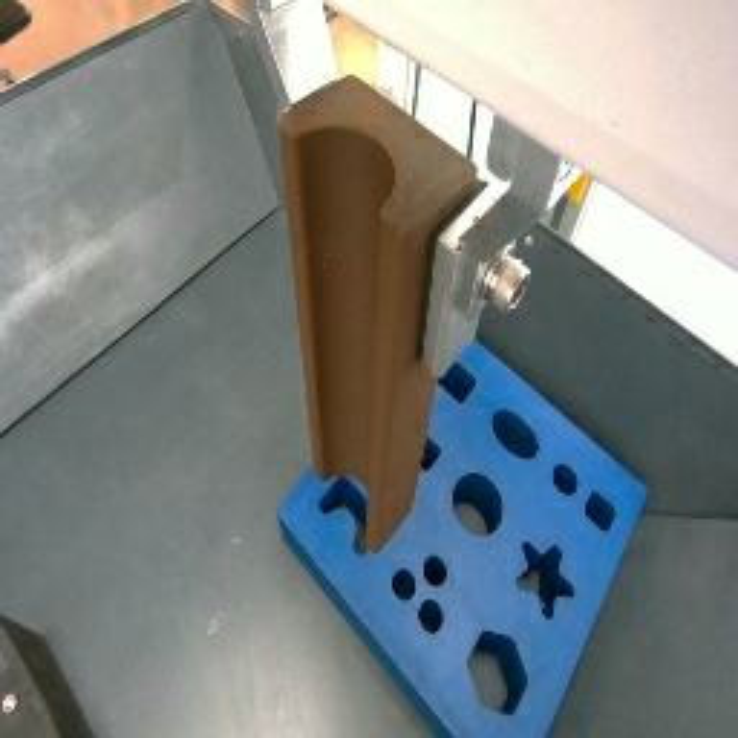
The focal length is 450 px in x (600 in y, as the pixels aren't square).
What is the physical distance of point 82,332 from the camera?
19.02 inches

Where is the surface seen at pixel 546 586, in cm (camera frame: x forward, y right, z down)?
(38.3, 15.9, 14.0)

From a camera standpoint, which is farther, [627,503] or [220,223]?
[220,223]

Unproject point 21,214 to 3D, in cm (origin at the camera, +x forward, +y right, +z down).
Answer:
(45.6, -34.7, -11.9)

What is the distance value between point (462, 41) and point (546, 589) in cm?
38.3

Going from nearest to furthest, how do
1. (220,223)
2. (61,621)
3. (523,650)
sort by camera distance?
1. (523,650)
2. (61,621)
3. (220,223)

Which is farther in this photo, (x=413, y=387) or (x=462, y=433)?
(x=462, y=433)

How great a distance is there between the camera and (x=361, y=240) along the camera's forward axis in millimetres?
143

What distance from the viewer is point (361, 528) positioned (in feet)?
1.349

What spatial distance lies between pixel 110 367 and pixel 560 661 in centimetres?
48.1

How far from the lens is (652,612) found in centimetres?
35.3

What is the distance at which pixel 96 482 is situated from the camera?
1.419 ft

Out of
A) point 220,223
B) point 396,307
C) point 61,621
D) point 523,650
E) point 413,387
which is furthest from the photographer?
point 220,223

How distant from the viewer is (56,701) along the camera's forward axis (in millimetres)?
320

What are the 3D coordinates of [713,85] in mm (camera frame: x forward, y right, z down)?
(58, 46, -28)

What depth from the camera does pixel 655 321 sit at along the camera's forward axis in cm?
35.9

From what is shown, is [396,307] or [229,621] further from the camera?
[229,621]

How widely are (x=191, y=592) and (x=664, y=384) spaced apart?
0.424m

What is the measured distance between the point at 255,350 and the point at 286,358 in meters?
0.038

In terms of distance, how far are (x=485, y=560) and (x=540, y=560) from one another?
5.5 centimetres

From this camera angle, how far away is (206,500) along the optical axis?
1.408ft

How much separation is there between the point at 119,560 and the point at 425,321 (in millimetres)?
386

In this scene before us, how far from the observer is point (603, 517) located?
39.6 cm
